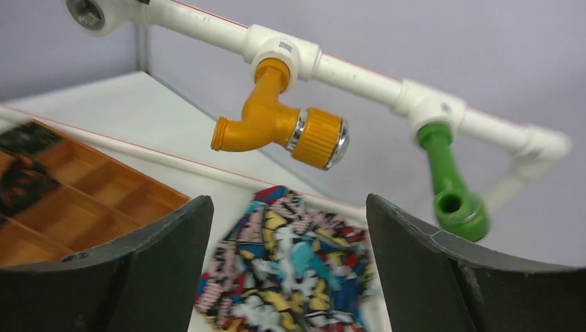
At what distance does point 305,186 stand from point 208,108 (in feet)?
1.186

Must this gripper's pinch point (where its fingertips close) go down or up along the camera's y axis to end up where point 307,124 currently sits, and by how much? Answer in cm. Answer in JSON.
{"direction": "up", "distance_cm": 4.4}

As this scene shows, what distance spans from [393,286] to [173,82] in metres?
0.895

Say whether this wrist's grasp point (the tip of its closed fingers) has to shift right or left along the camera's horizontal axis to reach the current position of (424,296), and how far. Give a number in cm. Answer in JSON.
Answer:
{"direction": "right", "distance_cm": 4.0}

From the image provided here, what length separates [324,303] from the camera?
1.513 ft

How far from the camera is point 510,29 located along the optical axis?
434 millimetres

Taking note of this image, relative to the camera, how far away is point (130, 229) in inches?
19.18

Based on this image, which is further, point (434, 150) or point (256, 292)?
point (256, 292)

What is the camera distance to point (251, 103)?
0.632ft

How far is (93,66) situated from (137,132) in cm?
26.3

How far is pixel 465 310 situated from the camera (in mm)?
66

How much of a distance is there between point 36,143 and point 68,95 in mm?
247

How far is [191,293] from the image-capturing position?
0.391ft

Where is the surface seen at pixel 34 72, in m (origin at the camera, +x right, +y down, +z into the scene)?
(-0.580, -0.212, 0.667)

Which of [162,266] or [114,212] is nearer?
[162,266]

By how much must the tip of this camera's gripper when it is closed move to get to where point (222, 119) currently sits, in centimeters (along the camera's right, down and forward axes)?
(-3.8, -4.4, 2.2)

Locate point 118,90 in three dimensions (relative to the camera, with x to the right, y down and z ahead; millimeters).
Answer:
(-448, -199, 768)

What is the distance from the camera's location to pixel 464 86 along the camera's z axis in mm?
495

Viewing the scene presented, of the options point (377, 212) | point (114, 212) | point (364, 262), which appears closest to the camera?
point (377, 212)

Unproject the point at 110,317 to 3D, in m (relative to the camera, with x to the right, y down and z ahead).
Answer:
(-0.041, 0.034, 0.066)

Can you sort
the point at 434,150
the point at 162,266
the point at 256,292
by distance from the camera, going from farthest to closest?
the point at 256,292
the point at 434,150
the point at 162,266

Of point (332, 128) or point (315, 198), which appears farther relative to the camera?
point (315, 198)

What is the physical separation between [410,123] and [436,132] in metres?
0.027

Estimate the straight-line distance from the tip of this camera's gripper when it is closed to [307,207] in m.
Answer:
0.512

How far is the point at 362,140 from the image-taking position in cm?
63.5

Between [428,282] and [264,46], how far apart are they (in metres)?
0.214

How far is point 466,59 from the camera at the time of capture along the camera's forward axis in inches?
18.82
